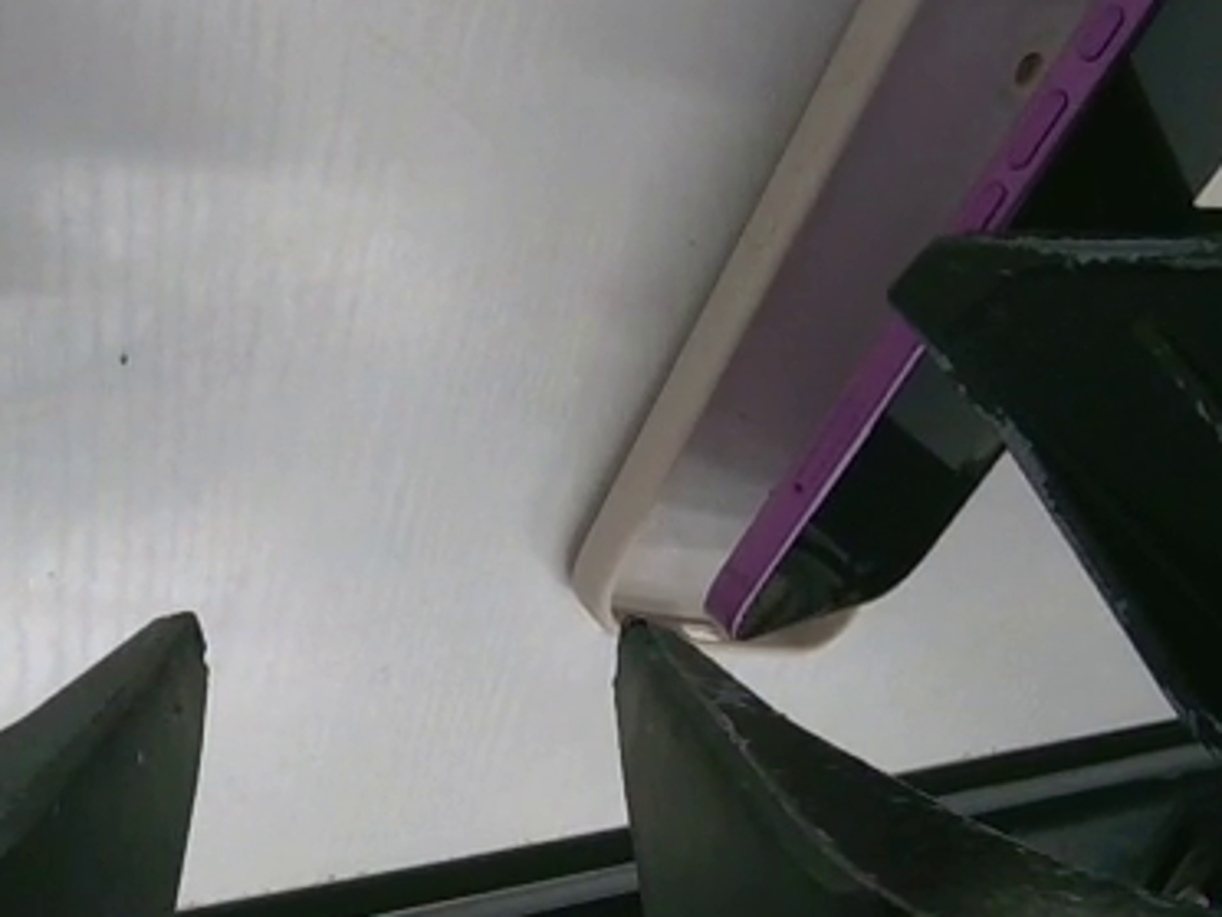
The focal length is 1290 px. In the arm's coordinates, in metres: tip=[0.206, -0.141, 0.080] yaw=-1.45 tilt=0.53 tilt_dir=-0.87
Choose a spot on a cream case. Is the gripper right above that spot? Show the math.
Cream case: pixel (809, 244)
Where the gripper would land: (224, 385)
Offset right in the image: about 0.108 m
Offset up in the image: about 0.004 m
Image right, in the arm's axes = (cos(yaw), sin(yaw)) = (cos(-1.45), sin(-1.45)) = (0.121, -0.993)
Image up, in the arm's axes = (-sin(yaw), cos(yaw)) = (0.993, 0.121)
Move = offset right * image right + offset up * image up = 0.108 * (0.121, -0.993) + 0.004 * (0.993, 0.121) = (0.017, -0.107) m
Target = tip + move = (0.206, -0.141) + (0.017, -0.107) = (0.223, -0.248) m
Length of the move = sqrt(0.017^2 + (-0.107)^2) = 0.108 m
Lined up (within 0.02 m)? 0.108 >= 0.02, so no
